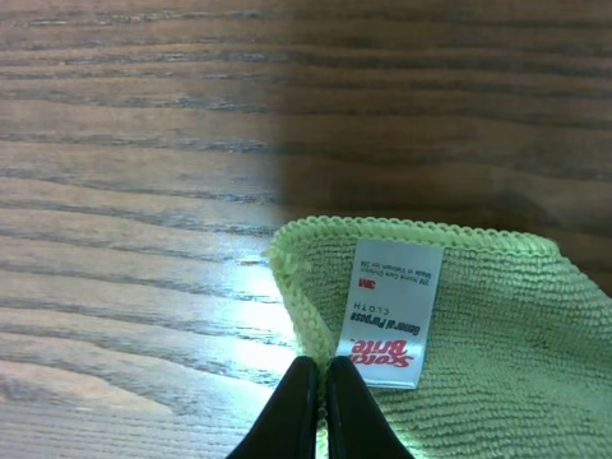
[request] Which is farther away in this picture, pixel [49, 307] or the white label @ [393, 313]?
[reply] pixel [49, 307]
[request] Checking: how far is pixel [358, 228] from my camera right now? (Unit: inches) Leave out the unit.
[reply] 4.0
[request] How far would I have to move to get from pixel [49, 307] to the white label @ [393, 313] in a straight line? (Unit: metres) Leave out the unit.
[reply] 0.106
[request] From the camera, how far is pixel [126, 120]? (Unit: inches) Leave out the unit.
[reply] 4.3
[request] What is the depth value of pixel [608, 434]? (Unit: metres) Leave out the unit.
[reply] 0.103
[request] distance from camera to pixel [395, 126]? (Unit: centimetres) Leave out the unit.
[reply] 9.8
